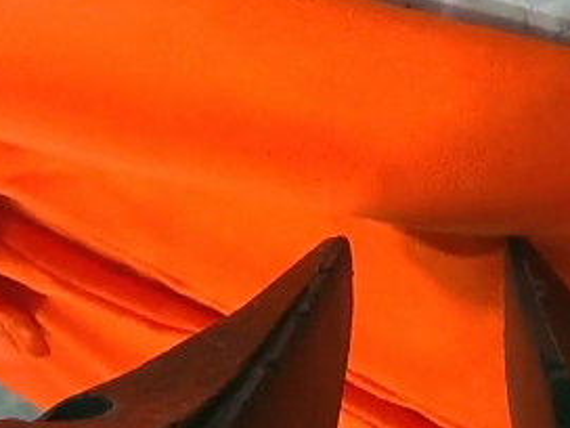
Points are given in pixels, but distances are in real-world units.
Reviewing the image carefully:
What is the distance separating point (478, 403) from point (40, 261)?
0.430 feet

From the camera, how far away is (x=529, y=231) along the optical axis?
0.134 m

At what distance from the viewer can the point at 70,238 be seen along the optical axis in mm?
239

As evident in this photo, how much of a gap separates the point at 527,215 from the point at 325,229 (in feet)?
0.162

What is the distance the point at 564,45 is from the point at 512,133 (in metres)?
0.016

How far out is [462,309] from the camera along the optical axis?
6.33 inches

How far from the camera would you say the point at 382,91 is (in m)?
0.136

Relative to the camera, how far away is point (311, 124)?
0.150 meters

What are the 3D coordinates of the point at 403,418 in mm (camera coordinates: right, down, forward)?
(28, 48, 194)

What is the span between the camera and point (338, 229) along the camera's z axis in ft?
0.546

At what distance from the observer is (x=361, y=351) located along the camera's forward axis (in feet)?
0.611

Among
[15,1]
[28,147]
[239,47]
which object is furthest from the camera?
[28,147]

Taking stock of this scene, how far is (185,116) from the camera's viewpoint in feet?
0.559

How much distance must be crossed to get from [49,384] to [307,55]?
0.221 m

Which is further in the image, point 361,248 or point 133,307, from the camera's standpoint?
point 133,307

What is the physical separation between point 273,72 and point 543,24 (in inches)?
2.08

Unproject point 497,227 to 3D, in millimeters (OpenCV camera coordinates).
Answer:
(36, 2, 138)

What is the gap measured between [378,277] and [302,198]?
0.023 metres

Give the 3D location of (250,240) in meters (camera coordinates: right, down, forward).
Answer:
(-0.007, 0.006, 0.190)

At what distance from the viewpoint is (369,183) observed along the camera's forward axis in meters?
0.148

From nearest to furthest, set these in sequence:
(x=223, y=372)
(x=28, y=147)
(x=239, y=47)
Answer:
(x=223, y=372)
(x=239, y=47)
(x=28, y=147)

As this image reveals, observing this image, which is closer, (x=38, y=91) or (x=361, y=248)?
(x=361, y=248)

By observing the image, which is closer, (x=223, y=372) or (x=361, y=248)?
(x=223, y=372)
